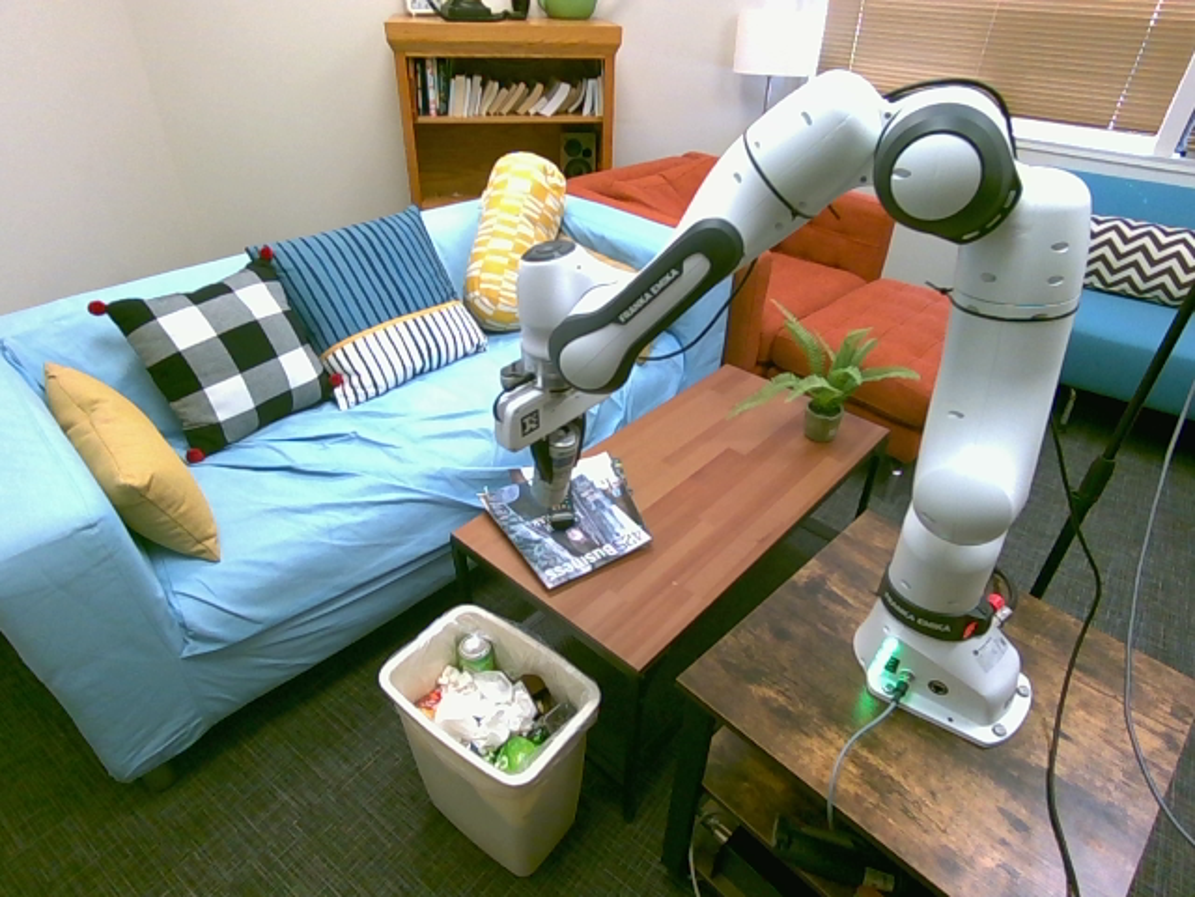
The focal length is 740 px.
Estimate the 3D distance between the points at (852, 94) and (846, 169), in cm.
6.3
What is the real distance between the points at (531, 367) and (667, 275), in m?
0.270
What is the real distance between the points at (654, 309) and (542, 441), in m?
0.320
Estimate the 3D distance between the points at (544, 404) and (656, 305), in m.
0.271
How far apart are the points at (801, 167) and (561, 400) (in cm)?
44.8
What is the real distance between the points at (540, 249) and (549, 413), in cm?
22.3
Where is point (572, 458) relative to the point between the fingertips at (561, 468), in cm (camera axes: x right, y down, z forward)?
1.7, -1.4, 0.7
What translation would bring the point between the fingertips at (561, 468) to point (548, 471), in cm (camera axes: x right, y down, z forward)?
-1.7, 0.5, -3.3
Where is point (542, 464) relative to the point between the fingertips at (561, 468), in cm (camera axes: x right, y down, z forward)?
-2.6, -0.6, -3.5
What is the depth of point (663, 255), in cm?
75.6
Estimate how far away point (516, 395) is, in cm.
96.1
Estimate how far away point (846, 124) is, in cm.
66.4
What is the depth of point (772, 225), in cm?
73.7
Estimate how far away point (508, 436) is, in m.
0.973
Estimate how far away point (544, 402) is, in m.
0.991
